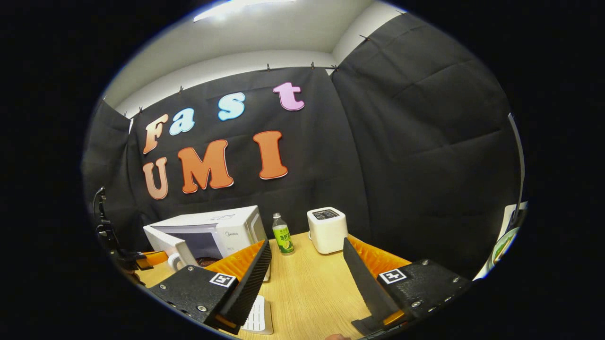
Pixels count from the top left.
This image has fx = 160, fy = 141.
- Depth-wise, which is further back, the spot at column 306, row 62 or the green-labelled bottle located at column 282, row 235?
- the spot at column 306, row 62
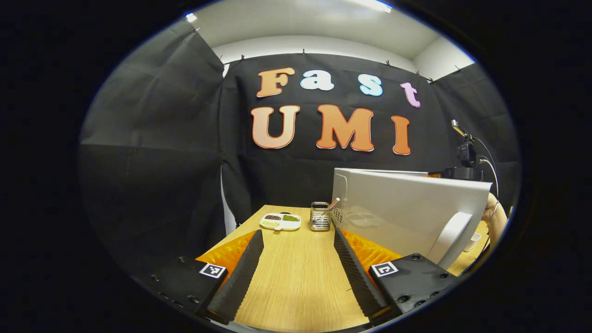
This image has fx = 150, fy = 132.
- Depth-wise, which is further back, the spot at column 360, row 164 or the white sectioned dish located at column 280, row 222?
- the spot at column 360, row 164
